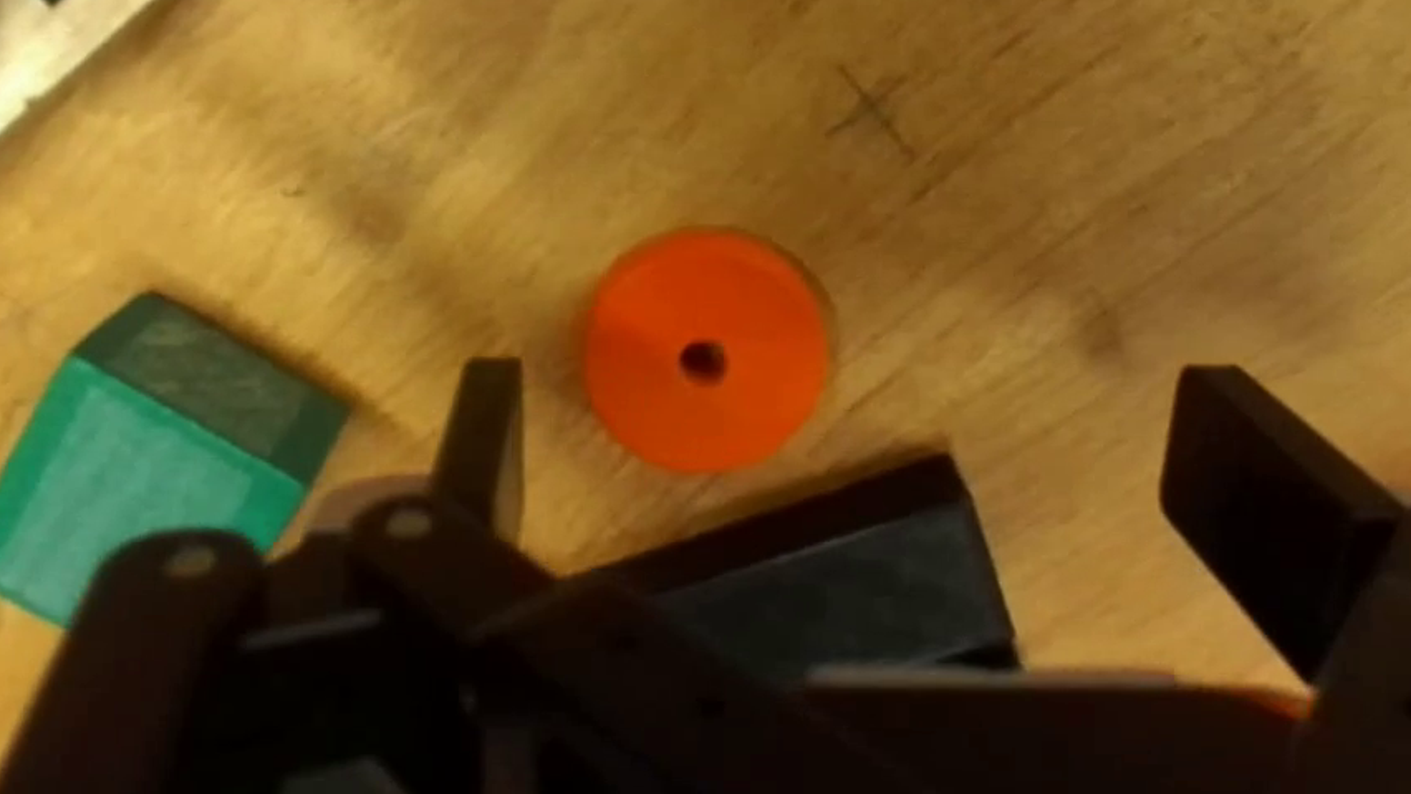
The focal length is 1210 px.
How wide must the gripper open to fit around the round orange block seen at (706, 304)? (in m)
0.035 m
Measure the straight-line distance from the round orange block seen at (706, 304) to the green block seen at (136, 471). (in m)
0.079 m
